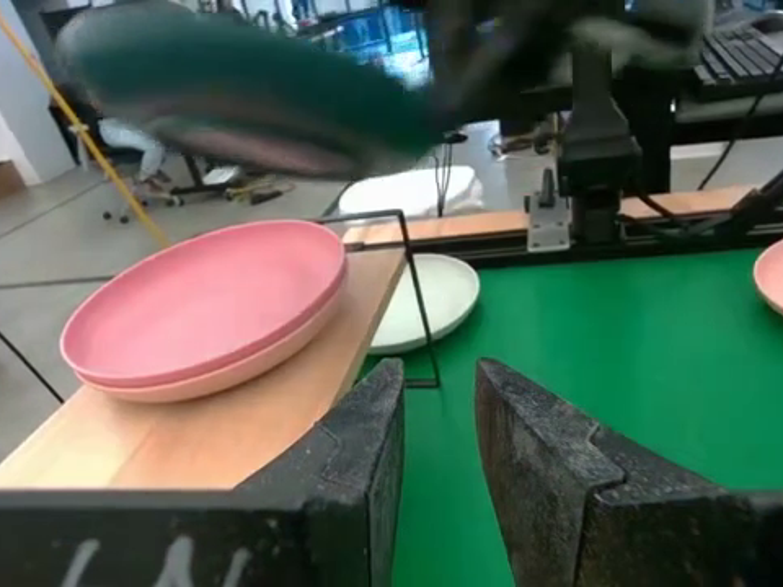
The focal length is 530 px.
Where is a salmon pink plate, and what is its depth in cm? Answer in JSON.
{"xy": [206, 302], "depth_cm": 38.3}
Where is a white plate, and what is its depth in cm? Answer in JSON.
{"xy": [449, 282], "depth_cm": 64.1}
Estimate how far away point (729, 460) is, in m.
0.37
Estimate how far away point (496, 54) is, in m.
0.25
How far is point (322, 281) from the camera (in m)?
0.37
